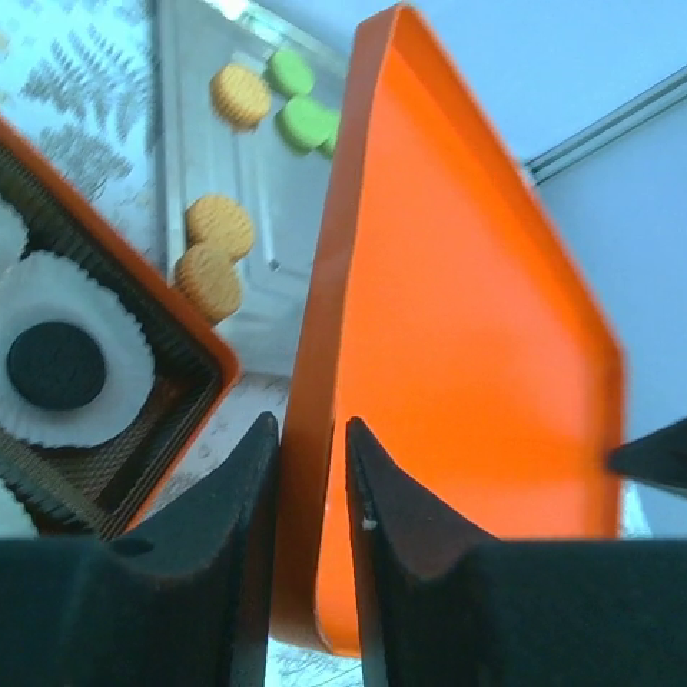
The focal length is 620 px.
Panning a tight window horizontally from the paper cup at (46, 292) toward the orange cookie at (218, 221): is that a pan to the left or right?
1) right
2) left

1)

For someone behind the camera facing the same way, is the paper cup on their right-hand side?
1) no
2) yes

1)

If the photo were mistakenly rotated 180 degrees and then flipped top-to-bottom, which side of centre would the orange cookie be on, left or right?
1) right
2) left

1)

